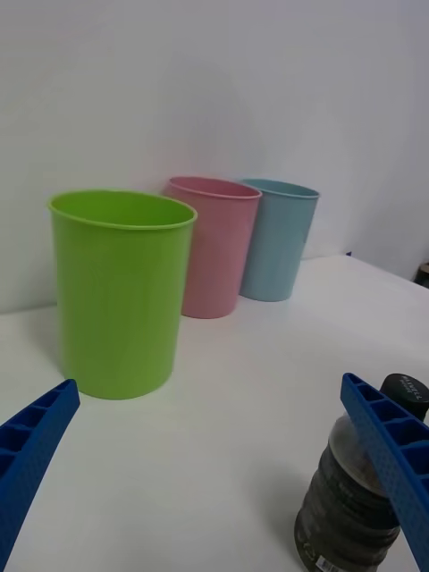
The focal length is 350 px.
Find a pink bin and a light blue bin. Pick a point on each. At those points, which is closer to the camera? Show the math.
Pink bin: at (222, 233), depth ~ 56.2 cm
Light blue bin: at (283, 219), depth ~ 64.7 cm
Comparison: 56.2 < 64.7
Answer: pink bin
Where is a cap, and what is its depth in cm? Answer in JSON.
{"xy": [410, 394], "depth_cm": 22.3}
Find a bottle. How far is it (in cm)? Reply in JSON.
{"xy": [344, 513], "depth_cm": 24.7}
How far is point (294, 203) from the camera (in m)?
0.637
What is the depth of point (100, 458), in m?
0.352
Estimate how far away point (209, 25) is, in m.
0.564
